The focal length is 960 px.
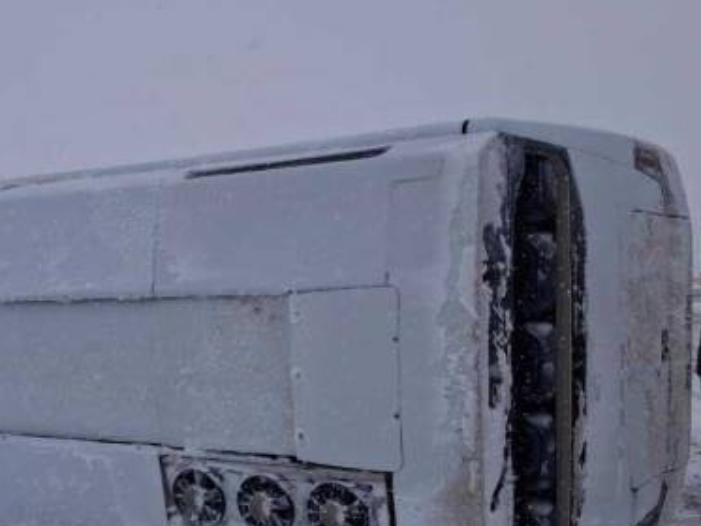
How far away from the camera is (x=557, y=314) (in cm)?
369

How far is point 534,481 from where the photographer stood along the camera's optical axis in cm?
366

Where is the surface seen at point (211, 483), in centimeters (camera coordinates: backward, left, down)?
(-370, 55, 87)

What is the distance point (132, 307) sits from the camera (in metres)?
3.88

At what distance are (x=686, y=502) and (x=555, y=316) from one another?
330 centimetres

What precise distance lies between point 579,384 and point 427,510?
0.83 metres

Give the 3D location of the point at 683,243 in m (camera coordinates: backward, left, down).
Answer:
(-4.90, -1.53, -0.07)

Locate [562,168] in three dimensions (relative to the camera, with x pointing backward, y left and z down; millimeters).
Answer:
(-3794, -759, -332)

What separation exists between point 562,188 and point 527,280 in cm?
35

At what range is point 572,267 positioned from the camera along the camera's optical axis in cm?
375

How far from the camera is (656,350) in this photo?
4.49m

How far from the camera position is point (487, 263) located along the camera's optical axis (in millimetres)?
3266

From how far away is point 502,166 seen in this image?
3.39 m

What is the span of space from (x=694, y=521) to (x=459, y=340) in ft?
10.7

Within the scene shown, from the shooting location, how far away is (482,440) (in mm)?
3212

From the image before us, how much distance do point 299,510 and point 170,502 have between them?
1.98 feet

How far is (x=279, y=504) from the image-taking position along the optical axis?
3584 millimetres
